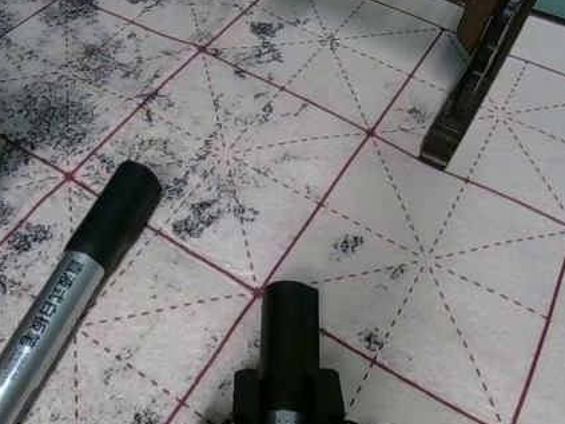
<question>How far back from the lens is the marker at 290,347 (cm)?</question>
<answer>16.0</answer>
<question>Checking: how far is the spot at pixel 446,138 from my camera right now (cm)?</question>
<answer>23.4</answer>
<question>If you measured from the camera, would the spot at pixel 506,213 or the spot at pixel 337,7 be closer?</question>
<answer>spot at pixel 506,213</answer>
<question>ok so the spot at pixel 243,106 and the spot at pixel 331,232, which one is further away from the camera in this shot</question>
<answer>spot at pixel 243,106</answer>
